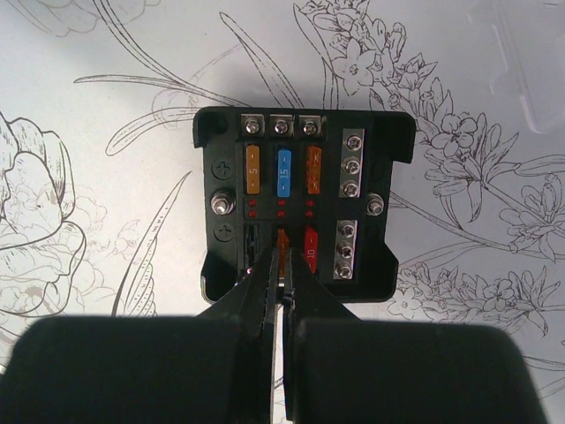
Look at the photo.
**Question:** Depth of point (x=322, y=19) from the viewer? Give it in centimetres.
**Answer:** 15.4 cm

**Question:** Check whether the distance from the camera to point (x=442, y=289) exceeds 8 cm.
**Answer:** yes

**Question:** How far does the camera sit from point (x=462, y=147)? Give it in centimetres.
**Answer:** 17.6 cm

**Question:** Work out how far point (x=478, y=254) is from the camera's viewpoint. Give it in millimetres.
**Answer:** 194 mm

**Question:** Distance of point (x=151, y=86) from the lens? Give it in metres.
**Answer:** 0.157 m

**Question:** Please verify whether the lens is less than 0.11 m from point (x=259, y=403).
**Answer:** yes

